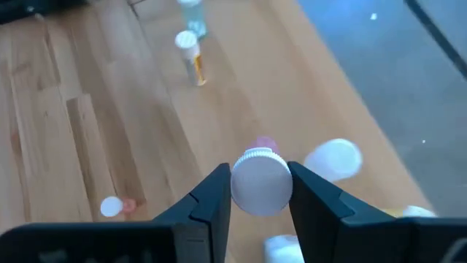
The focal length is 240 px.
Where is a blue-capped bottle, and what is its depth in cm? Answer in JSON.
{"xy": [192, 12], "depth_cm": 24.9}
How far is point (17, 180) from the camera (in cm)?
38.8
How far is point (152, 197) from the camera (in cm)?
38.3
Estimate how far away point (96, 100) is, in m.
0.429
